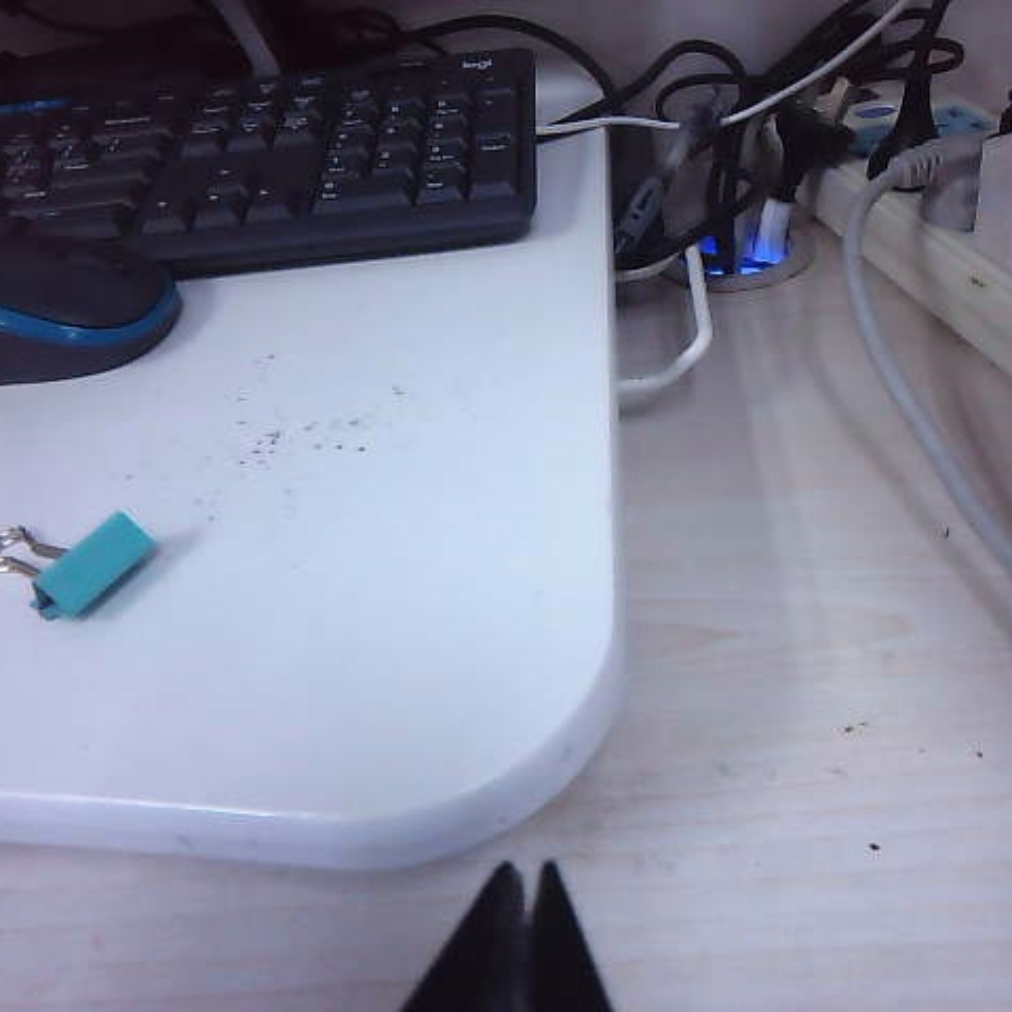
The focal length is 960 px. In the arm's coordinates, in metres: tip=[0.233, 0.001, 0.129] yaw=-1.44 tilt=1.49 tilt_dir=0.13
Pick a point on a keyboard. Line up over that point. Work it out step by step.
Keyboard: pixel (407, 157)
Spot straight below the gripper: below the image
Error right in the image ≈ -0.082 m
Error up in the image ≈ 0.321 m
Image right, in the arm's axes = (cos(yaw), sin(yaw)) = (cos(-1.44), sin(-1.44)) = (0.130, -0.991)
Image up, in the arm's axes = (-sin(yaw), cos(yaw)) = (0.991, 0.130)
Move = error right × image right + error up × image up = -0.082 × (0.130, -0.991) + 0.321 × (0.991, 0.130) = (0.307, 0.123) m
New position = tip + move = (0.233, 0.001) + (0.307, 0.123) = (0.540, 0.124) m
Length of the move = √(0.307² + 0.123²) = 0.331 m
Lined up before moving (within 0.02 m)? 0.331 ≥ 0.02, so no
